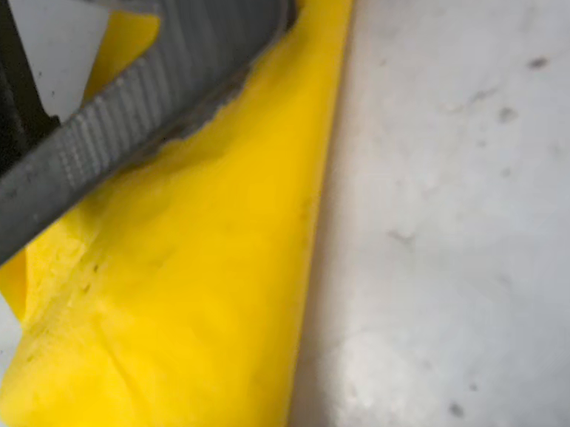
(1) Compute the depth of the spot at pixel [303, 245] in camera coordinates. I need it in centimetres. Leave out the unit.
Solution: 8.7
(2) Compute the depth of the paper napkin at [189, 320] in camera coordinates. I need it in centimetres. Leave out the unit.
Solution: 8.7
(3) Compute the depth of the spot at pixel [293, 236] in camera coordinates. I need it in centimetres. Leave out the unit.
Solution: 8.5
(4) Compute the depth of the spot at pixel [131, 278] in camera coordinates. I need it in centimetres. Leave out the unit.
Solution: 9.2
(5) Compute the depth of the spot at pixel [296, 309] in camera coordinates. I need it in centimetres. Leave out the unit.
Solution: 8.8
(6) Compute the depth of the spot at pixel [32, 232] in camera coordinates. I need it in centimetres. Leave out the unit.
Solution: 6.7
